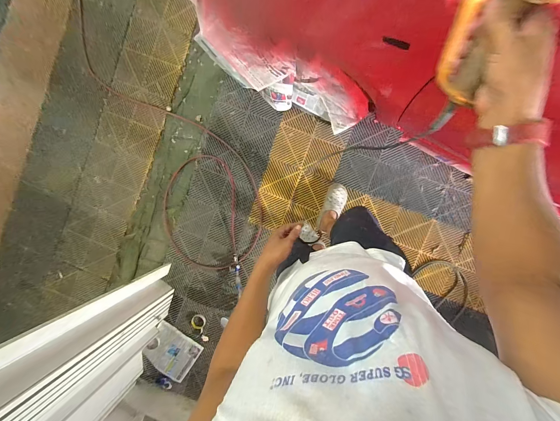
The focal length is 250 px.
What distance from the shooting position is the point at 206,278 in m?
1.528

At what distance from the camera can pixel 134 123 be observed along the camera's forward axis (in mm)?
1557

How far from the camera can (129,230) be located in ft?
5.151

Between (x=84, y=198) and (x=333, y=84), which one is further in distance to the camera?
(x=84, y=198)

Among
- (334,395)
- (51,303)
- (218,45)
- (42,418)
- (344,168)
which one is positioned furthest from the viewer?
(51,303)

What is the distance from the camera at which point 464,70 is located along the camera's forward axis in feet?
1.155

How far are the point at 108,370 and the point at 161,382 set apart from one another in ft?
1.918

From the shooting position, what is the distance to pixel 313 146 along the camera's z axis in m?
1.461

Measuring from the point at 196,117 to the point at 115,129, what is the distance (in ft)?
1.707

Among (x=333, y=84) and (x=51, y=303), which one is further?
(x=51, y=303)

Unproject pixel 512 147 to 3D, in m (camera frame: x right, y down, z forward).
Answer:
(0.277, -0.075, 0.302)

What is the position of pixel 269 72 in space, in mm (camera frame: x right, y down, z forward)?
(-43, -574, 1056)

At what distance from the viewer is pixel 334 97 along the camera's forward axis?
3.568ft

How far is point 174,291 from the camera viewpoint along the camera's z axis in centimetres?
153.0

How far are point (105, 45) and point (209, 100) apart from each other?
723 mm

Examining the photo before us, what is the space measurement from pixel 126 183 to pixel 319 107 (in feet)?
4.192

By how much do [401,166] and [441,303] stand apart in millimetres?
807

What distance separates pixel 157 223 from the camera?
155.9 cm

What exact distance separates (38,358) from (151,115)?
1280 mm

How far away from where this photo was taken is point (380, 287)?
0.383m

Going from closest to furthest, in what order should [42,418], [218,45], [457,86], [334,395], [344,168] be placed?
1. [334,395]
2. [457,86]
3. [42,418]
4. [218,45]
5. [344,168]

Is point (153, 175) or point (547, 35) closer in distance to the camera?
point (547, 35)

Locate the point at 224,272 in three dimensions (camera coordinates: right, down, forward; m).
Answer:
(-0.324, 0.365, 1.499)
